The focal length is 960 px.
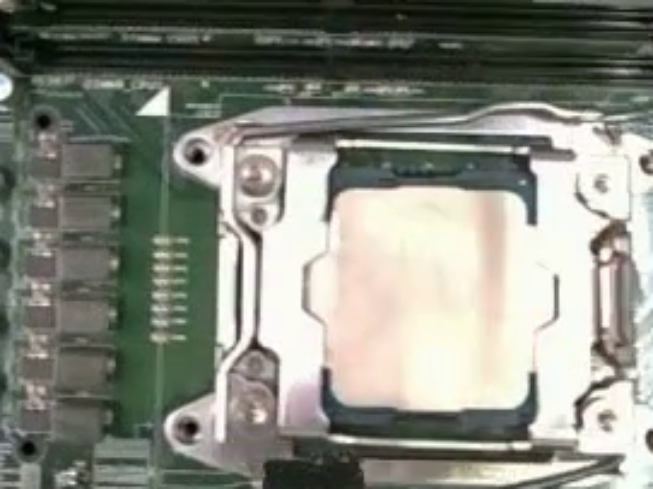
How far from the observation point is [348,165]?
0.641 ft

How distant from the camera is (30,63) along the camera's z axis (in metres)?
0.188

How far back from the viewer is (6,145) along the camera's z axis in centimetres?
19.2

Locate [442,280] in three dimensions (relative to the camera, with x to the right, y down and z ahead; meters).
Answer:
(0.022, 0.007, 0.192)

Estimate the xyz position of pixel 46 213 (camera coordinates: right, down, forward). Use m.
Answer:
(-0.057, -0.006, 0.192)

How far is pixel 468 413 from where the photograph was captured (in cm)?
19.5

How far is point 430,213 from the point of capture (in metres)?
0.191

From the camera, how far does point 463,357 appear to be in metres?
0.192

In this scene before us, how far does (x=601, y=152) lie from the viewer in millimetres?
199

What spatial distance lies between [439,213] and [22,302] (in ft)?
0.280

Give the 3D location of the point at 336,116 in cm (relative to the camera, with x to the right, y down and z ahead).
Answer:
(0.2, -2.6, 19.6)

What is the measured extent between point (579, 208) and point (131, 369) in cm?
9.5

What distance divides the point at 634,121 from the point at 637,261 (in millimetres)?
29

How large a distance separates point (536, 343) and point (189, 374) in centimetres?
6.9

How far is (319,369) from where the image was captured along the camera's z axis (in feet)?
0.627

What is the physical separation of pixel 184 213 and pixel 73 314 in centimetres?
3.0

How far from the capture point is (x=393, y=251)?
191 millimetres

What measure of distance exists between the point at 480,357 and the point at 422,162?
0.040 meters
